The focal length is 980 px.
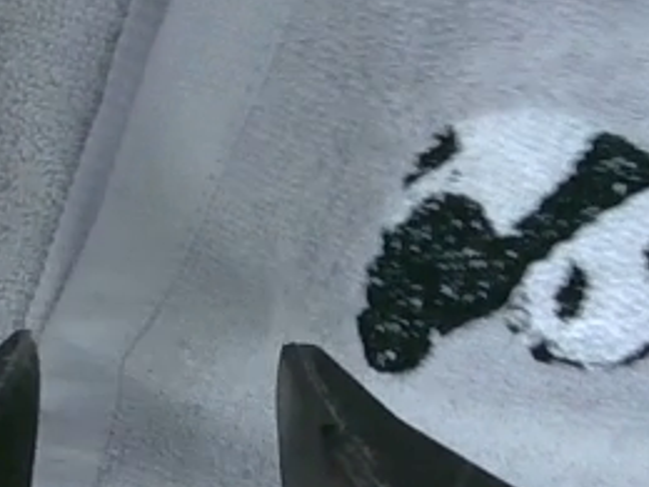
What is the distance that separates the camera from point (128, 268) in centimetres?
16.0

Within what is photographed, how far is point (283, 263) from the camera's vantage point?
162mm

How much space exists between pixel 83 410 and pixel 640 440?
0.341ft

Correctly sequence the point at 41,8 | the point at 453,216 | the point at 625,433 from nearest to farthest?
the point at 41,8 → the point at 453,216 → the point at 625,433

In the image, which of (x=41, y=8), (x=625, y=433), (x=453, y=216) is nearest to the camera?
(x=41, y=8)

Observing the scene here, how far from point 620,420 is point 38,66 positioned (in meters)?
0.123

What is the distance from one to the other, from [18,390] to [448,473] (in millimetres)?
59

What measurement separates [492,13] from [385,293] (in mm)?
48

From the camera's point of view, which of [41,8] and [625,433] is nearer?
[41,8]

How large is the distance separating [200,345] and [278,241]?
0.023 meters

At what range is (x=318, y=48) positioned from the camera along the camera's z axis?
0.151m

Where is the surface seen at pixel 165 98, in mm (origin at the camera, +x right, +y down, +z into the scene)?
(-25, -23, 151)

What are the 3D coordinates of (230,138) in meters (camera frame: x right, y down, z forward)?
(-0.015, -0.017, 0.154)

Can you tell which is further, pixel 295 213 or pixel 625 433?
pixel 625 433

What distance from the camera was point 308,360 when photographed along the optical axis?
13.7 cm

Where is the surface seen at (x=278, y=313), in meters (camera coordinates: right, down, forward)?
(-0.008, 0.012, 0.165)

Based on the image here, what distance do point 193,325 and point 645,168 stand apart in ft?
0.261

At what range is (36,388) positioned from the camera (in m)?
0.141

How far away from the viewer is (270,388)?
17.1 centimetres

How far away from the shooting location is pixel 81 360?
16.5 cm

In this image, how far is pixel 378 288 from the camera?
167mm

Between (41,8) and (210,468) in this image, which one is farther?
(210,468)

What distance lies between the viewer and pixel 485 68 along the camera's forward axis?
157mm
